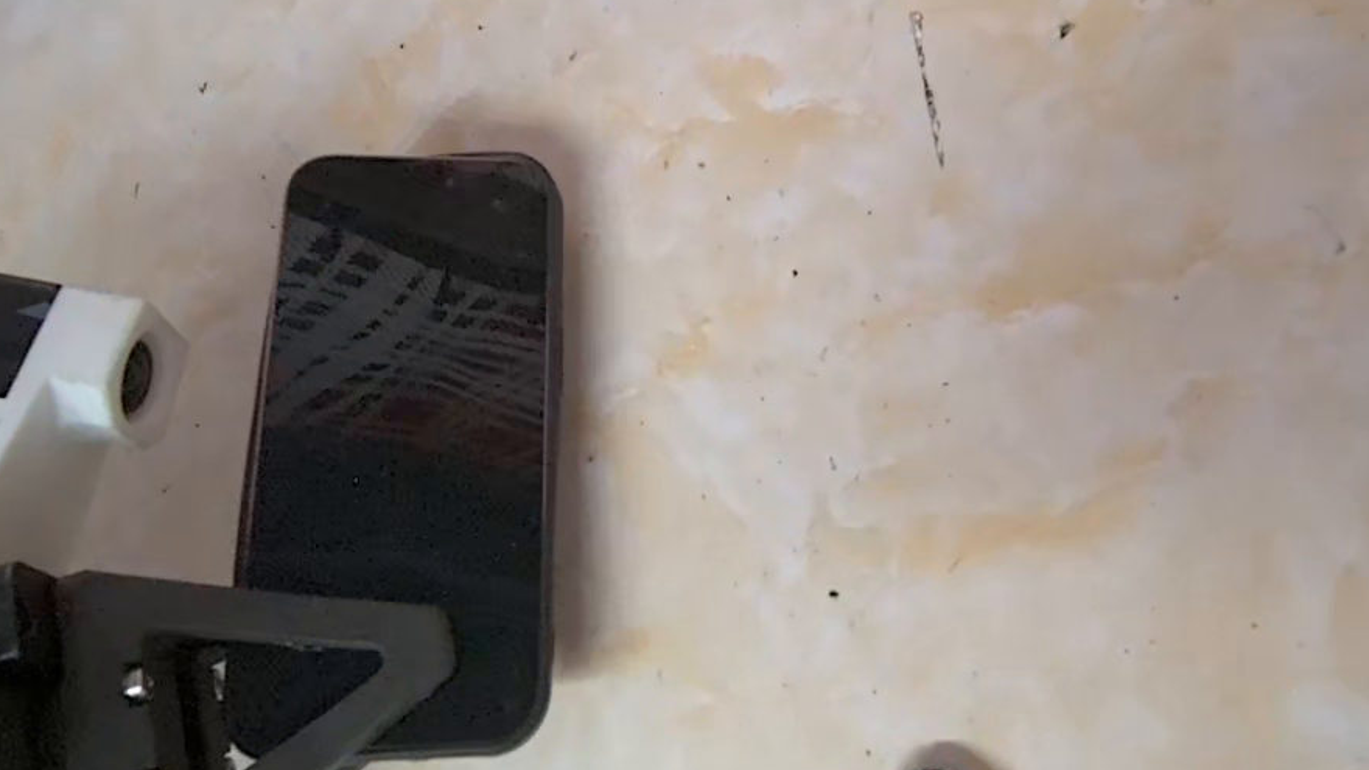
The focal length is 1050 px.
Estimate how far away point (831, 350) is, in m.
0.256
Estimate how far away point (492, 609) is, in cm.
26.1
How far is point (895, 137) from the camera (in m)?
0.262
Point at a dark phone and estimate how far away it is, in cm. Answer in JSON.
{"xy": [408, 388], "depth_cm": 27.9}
